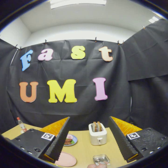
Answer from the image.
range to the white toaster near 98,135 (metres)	0.388
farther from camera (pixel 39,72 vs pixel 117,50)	pixel 117,50
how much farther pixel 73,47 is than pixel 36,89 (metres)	0.240
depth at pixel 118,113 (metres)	0.831
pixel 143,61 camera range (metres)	0.620
